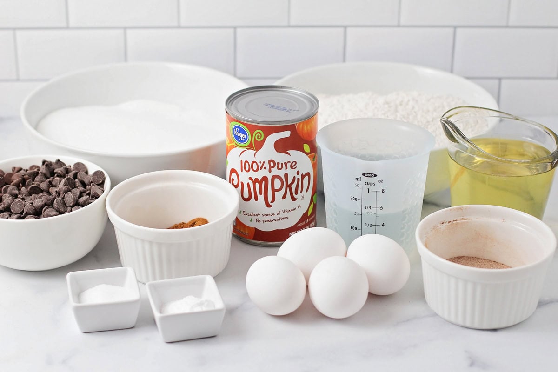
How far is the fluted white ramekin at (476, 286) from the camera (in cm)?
93.2
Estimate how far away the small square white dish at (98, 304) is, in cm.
92.0
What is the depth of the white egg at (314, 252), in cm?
95.3
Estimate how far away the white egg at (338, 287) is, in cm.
91.8
